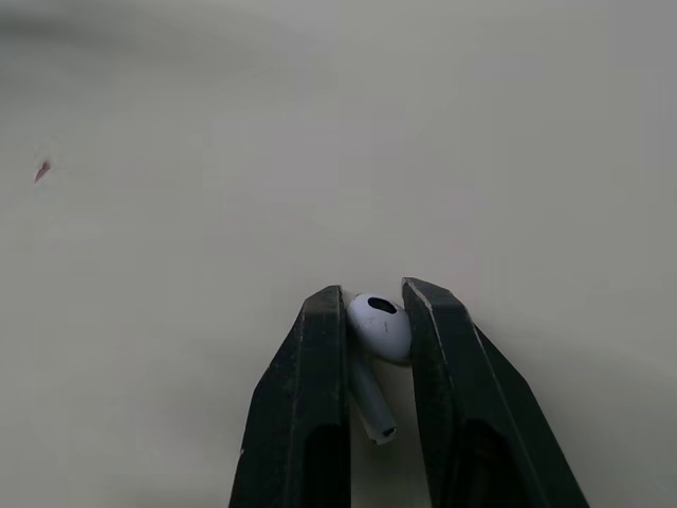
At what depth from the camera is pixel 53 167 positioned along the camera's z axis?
0.502 ft

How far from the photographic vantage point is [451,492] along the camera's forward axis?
0.065 meters

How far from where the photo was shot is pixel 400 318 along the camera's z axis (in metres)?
0.087

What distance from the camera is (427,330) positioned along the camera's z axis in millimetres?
75

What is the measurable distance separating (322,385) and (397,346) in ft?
0.084

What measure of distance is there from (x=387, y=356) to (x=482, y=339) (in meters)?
0.022

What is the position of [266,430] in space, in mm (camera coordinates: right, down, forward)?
(-10, 26, 60)

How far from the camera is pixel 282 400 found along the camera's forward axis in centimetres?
6.4

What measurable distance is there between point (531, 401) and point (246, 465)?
43mm

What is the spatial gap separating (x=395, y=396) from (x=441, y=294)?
0.095 ft

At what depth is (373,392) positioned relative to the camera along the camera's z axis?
84 millimetres

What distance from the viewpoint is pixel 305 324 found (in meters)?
0.074

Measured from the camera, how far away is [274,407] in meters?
0.063

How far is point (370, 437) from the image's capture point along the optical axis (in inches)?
3.26

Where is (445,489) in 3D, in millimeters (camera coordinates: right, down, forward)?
(17, 38, 65)

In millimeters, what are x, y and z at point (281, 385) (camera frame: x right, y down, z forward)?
(-9, 21, 66)
